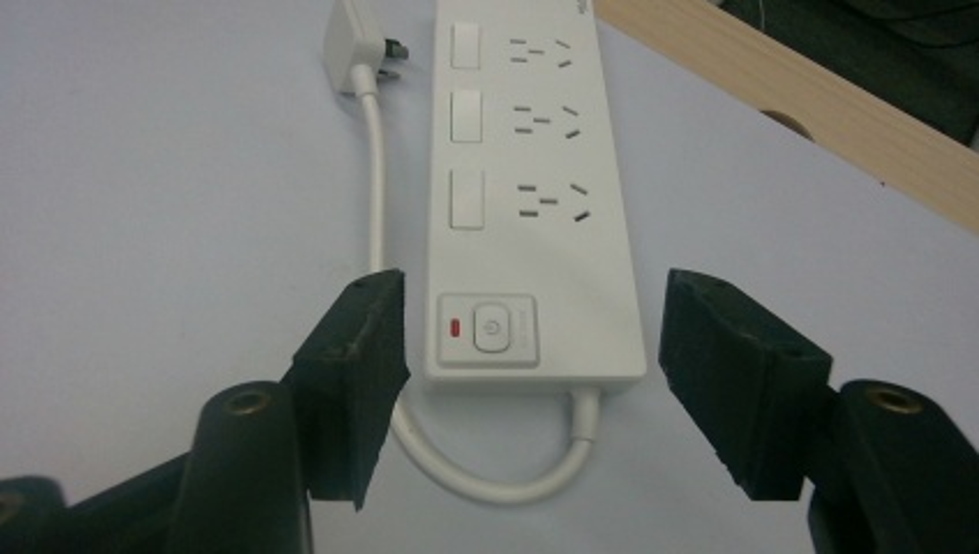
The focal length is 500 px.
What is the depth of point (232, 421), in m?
0.063
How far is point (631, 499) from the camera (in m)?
0.195
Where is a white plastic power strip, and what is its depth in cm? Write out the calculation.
Position in the image: (532, 174)
Opposite edges: (432, 192), (619, 192)
Size in pixels = 619 - 432 = 187 px
Actual size ≈ 8.2 cm
Depth = focal length * actual size / size in pixels = 500 * 8.2 / 187 = 21.9 cm
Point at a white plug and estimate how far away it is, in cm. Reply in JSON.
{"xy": [352, 45], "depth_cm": 23.1}
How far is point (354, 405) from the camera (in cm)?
7.0
